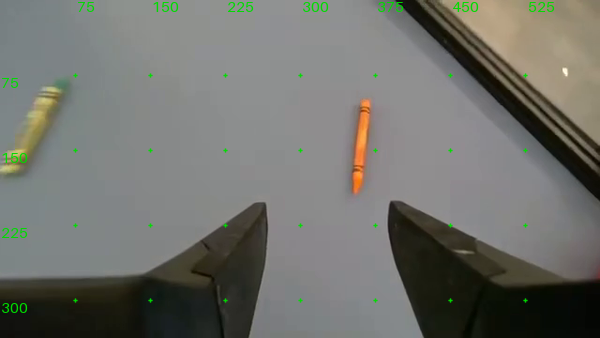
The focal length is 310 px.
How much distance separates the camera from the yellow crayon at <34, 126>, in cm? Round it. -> 25 centimetres
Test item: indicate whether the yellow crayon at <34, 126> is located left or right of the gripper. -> left
